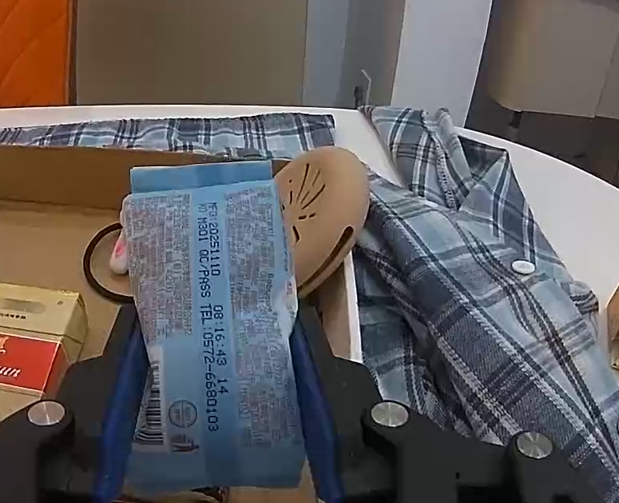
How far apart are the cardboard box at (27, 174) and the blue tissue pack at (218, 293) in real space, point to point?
around 21.0 cm

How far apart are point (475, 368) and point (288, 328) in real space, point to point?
around 10.7 cm

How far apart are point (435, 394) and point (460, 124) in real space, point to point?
around 120.6 cm

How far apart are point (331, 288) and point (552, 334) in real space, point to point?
around 11.0 cm

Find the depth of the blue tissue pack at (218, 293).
around 11.1 cm

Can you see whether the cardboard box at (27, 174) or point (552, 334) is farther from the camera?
the cardboard box at (27, 174)

